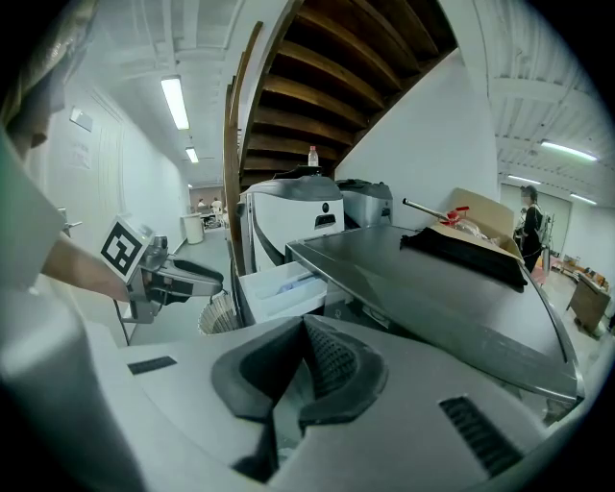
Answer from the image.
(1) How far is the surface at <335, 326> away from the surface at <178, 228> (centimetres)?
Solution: 440.8
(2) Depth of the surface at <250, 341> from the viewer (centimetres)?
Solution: 6.7
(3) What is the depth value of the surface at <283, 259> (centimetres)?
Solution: 72.0
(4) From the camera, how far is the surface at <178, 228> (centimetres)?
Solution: 297.6
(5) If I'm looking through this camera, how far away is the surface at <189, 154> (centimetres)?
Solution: 253.2
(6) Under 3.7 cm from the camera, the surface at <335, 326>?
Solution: nope
